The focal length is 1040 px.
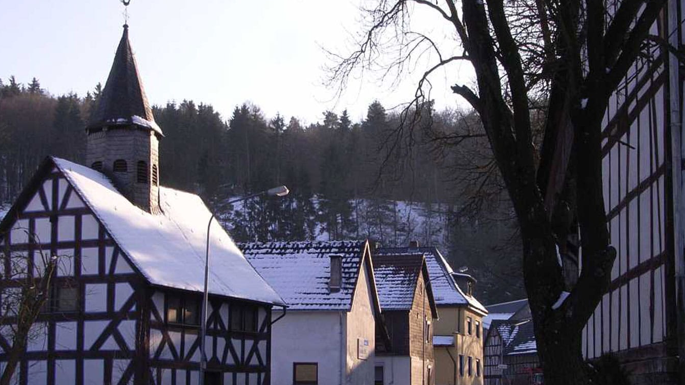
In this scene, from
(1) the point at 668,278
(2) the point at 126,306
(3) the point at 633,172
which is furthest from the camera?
(2) the point at 126,306

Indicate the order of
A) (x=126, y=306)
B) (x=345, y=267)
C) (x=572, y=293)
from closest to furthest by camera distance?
(x=572, y=293) < (x=126, y=306) < (x=345, y=267)

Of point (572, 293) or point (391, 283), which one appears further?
point (391, 283)

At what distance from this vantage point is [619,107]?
62.1 feet

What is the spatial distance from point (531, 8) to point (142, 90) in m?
30.7

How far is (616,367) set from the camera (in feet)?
53.6

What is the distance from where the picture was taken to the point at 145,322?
3287 centimetres

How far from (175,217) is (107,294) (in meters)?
8.19

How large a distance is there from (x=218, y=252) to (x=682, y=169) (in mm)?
28172

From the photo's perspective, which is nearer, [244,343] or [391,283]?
[244,343]

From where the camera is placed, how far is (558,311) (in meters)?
9.27

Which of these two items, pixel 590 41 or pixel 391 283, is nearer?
pixel 590 41

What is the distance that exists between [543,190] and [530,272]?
1.21 metres

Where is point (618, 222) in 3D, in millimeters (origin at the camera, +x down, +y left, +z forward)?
(561, -5074, 19064)

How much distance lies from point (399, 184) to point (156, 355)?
21543 millimetres

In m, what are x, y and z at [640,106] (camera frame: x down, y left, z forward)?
(-1.41, -4.91, 17.08)

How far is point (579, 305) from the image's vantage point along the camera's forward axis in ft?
30.2

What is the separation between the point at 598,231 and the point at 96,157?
1288 inches

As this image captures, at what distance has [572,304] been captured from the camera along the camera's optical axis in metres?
9.24

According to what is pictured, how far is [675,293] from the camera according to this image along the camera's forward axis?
14916 mm

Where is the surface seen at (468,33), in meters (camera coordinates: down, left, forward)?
(-1.55, -1.23, 10.15)

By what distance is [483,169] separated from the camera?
16.1 metres

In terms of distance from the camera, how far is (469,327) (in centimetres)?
6537
